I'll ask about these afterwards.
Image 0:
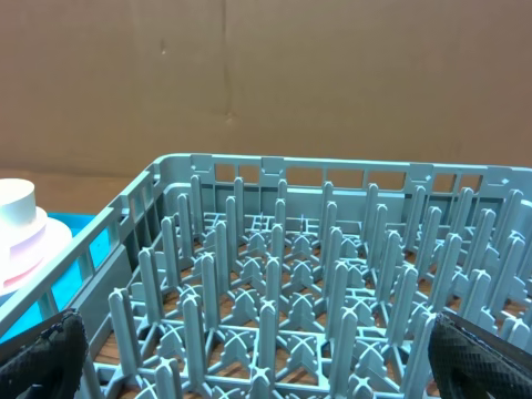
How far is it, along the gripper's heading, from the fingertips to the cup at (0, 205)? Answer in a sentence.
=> Moving straight along its axis, the tool tip reaches the level of the cup at (0, 205) after 9.7 inches.
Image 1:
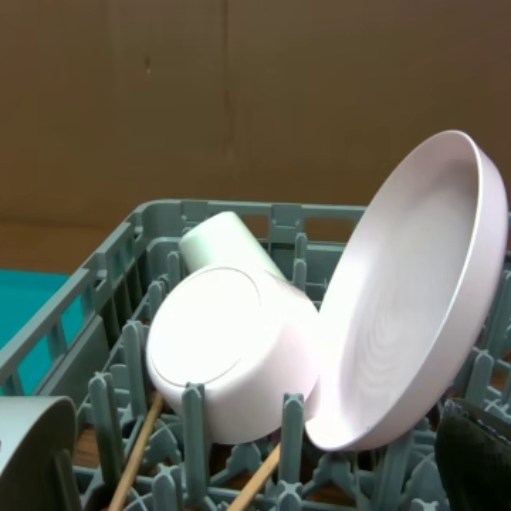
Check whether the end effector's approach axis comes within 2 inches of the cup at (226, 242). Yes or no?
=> no
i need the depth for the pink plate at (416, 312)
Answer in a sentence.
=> In this image, the depth of the pink plate at (416, 312) is roughly 10.0 inches.
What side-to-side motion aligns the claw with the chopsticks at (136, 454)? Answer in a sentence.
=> The off-center distance of the chopsticks at (136, 454) from the gripper centerline is 1.9 inches left.
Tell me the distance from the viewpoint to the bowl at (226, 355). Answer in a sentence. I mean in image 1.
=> From the look of it, the bowl at (226, 355) is 10.0 inches from the camera.
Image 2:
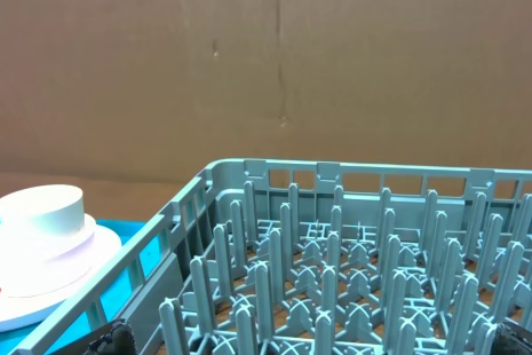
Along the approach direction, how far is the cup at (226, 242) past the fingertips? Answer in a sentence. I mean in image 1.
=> Depth-wise, along the approach, the cup at (226, 242) lies in front of the fingers by 10.2 inches.
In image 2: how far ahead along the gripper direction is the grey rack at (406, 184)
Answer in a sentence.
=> The fingertips would draw level with the grey rack at (406, 184) after a forward move of 15.3 inches.
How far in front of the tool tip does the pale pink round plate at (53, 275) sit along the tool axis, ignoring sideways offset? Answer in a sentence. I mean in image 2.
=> The axial distance from the jaws to the pale pink round plate at (53, 275) is 8.9 inches.
